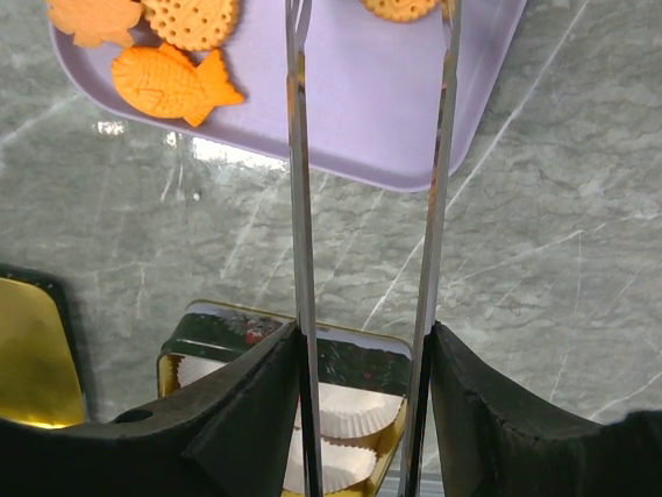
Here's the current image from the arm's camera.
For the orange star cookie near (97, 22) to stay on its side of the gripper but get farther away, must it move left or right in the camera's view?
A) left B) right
A
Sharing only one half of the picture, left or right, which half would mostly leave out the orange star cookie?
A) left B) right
B
